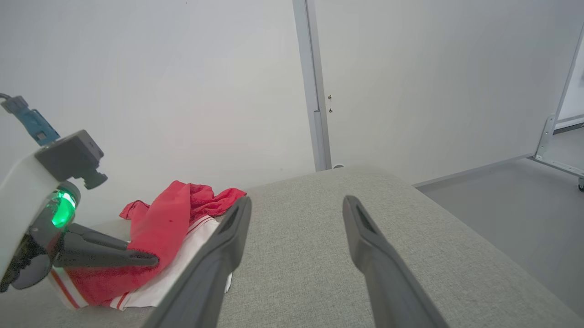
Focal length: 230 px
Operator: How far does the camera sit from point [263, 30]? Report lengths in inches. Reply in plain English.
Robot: The estimated depth of point [263, 30] from the camera is 20 inches.
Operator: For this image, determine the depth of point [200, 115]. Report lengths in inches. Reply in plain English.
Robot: The camera is separated from point [200, 115] by 22 inches.
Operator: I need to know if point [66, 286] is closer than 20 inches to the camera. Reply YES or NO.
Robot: YES
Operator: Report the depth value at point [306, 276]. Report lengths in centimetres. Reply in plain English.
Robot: The estimated depth of point [306, 276] from the camera is 26 centimetres.
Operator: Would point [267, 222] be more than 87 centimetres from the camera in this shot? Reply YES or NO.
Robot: NO
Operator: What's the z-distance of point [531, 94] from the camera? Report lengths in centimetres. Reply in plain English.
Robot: Relative to the camera, point [531, 94] sits at a depth of 81 centimetres.
